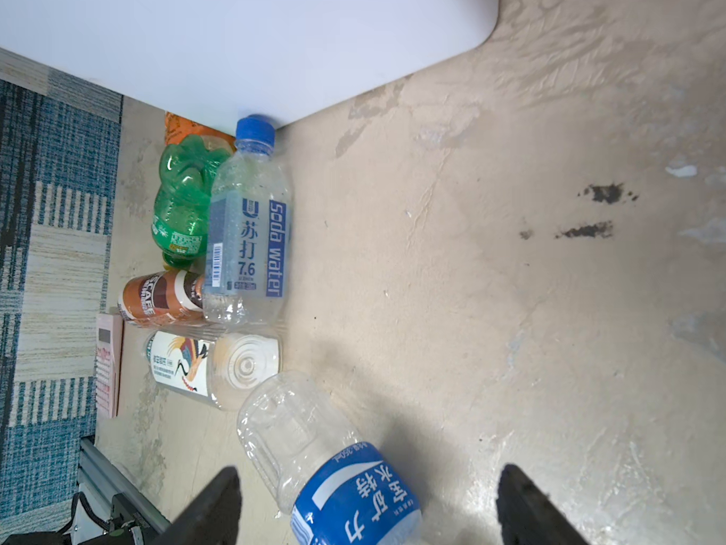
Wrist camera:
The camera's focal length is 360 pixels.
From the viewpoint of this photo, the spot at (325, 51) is 22.8 centimeters away.
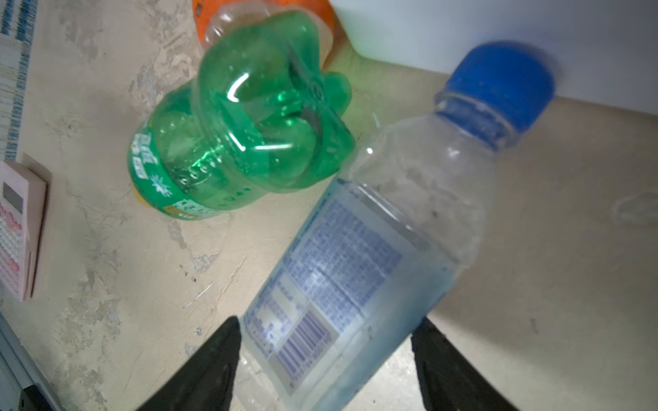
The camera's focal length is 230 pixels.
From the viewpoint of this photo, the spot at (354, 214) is 7.8 centimeters away.
